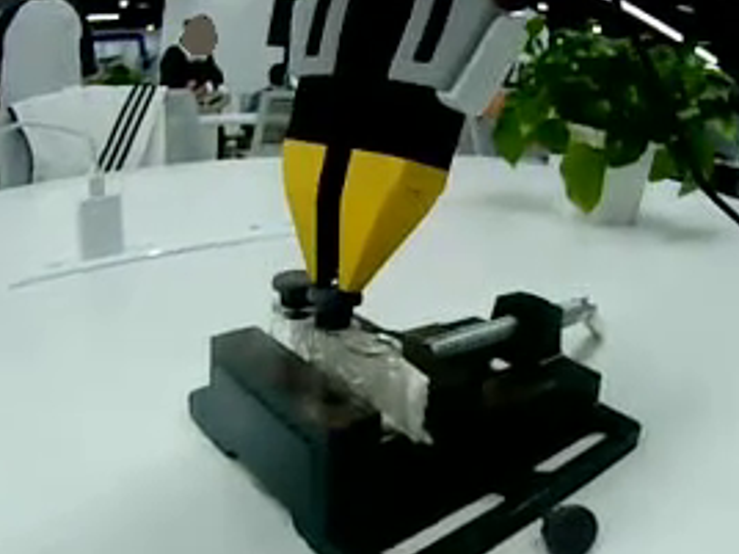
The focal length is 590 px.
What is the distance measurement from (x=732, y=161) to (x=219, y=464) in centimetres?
200.0

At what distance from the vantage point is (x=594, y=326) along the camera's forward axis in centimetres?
33.0

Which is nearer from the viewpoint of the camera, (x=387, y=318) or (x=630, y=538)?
(x=630, y=538)

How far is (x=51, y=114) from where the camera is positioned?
0.992 m

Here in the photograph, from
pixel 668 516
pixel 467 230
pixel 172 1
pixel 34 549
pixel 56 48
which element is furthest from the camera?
pixel 172 1

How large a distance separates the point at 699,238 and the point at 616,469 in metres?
0.702

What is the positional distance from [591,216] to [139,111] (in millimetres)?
907

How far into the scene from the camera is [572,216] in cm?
78.0

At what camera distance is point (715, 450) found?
0.736ft

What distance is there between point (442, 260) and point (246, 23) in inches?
216.88

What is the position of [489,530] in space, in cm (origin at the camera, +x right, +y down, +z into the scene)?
(3.7, 7.9, 16.9)

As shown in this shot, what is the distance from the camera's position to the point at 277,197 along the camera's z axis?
742mm

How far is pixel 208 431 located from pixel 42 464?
0.071m

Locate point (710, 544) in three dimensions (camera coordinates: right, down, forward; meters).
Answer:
(0.119, 0.091, 0.164)

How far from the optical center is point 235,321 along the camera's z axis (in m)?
0.343

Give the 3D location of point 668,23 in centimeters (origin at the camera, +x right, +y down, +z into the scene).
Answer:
(267.7, -257.8, 471.1)

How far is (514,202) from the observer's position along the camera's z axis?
845mm

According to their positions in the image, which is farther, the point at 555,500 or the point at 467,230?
the point at 467,230

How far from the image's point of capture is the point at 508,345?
0.251 m

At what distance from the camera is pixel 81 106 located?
1.046 meters

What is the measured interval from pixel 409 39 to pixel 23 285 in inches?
14.92

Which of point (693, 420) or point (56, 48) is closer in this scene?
point (693, 420)

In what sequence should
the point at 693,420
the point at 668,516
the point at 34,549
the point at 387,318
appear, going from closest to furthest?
the point at 34,549 < the point at 668,516 < the point at 693,420 < the point at 387,318
